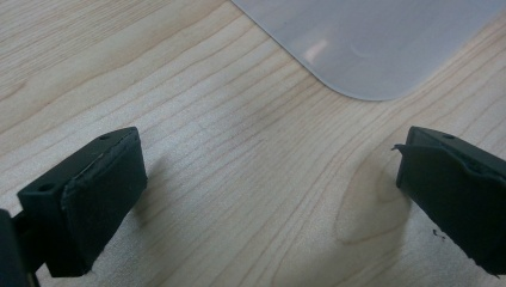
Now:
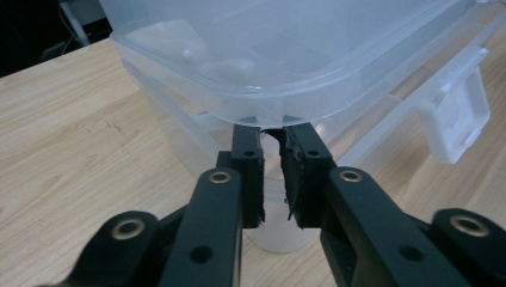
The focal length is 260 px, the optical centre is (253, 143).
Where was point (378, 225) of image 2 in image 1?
on the gripper
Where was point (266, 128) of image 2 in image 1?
moved
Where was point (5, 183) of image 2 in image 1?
out of view
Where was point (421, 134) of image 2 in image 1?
out of view
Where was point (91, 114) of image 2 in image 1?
out of view
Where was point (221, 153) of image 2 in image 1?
on the gripper
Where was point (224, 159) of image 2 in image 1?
on the gripper
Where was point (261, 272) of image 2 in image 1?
[339, 127]
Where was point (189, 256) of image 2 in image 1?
on the gripper
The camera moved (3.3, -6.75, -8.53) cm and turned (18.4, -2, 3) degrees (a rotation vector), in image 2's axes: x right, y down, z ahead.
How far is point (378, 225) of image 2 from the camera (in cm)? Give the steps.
Same point in image 1: it moves with the camera, so can't triangulate
Depth ≈ 5.8 cm
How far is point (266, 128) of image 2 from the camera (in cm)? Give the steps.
Same point in image 1: it moved, so can't triangulate
Depth ≈ 10.9 cm
